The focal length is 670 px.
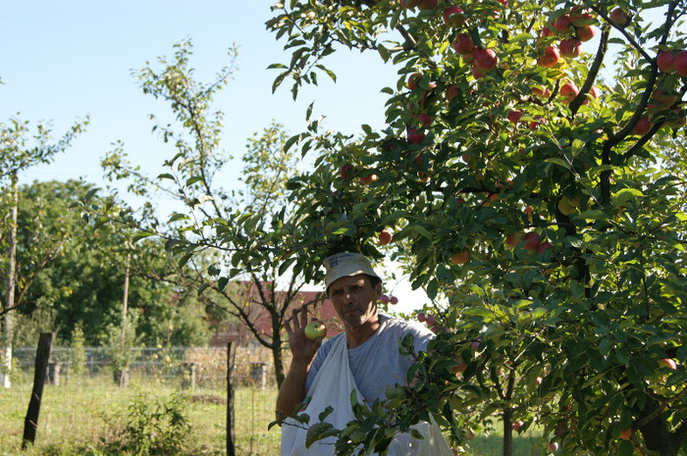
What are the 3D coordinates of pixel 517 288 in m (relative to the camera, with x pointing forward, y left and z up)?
(1.97, -0.52, -0.18)

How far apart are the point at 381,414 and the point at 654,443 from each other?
3.89ft

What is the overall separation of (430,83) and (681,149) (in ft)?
3.34

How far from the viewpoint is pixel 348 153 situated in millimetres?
2914

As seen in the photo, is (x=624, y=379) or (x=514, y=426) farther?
(x=514, y=426)

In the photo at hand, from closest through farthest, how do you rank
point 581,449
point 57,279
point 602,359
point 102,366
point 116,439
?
point 602,359
point 581,449
point 116,439
point 102,366
point 57,279

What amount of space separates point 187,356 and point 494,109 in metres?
18.1

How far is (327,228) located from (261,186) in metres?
4.05

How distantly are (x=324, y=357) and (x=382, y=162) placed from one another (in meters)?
0.95

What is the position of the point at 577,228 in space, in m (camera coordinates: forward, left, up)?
(2.45, -0.86, 0.00)

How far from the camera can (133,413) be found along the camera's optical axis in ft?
23.0

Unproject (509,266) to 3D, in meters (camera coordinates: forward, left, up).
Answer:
(2.15, -0.54, -0.12)

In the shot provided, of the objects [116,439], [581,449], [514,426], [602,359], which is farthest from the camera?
[116,439]

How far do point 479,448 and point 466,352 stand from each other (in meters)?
5.04

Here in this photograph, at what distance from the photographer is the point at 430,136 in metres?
2.43

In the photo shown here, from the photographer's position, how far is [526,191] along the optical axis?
2340 millimetres

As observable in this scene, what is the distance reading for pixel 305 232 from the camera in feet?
8.94

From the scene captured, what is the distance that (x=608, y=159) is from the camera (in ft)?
7.50

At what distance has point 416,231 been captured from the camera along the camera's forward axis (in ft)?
7.42

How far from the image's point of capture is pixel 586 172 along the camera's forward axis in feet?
7.20

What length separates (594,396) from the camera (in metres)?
2.40

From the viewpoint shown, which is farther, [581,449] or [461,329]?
[581,449]
